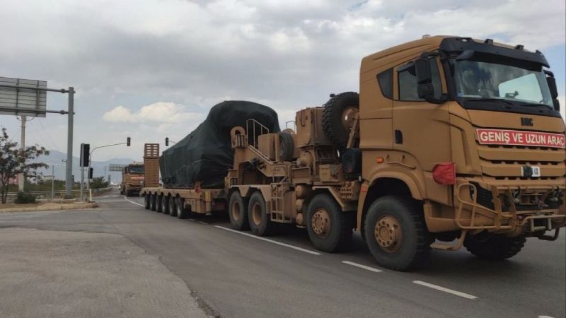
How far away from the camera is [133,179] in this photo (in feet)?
131

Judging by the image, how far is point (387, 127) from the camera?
707 centimetres

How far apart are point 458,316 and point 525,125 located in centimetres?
315

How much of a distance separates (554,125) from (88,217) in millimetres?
15234

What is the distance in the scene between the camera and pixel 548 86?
6930 mm

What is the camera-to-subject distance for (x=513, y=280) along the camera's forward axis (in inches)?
253

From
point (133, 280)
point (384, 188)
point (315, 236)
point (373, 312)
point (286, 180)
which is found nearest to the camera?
point (373, 312)

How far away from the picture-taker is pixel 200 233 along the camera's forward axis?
1149 centimetres

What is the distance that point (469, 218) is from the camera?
232 inches

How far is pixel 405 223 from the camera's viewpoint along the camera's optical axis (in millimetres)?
6520

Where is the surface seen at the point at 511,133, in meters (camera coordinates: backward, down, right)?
(-6.15, -0.37, 3.27)

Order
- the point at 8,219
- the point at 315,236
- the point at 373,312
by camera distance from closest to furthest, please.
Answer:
the point at 373,312 → the point at 315,236 → the point at 8,219

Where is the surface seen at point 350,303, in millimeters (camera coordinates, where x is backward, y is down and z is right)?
(-5109, 1711, 799)

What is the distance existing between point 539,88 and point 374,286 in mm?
4061

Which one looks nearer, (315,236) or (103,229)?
(315,236)

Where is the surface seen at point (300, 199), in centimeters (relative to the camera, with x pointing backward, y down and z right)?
(-941, 89, 37)

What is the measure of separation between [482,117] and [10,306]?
6340mm

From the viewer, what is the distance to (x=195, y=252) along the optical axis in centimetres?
841

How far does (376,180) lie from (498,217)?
196cm

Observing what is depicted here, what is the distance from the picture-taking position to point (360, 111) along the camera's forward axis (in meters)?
7.72

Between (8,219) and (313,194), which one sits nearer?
(313,194)

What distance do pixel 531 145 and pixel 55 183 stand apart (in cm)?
5522

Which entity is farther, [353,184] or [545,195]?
[353,184]
